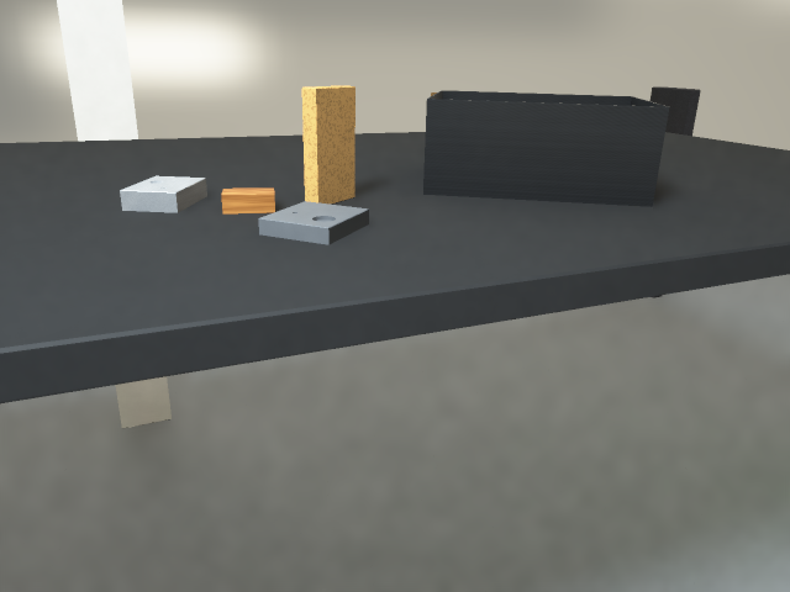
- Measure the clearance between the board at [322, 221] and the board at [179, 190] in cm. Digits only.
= 10.6
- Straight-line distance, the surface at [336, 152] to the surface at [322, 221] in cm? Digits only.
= 12.1
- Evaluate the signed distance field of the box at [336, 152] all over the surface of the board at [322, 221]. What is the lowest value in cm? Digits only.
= 3.2
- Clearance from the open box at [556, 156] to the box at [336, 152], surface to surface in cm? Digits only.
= 7.5
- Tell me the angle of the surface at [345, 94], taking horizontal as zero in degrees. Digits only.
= 89
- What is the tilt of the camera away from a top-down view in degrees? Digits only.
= 69
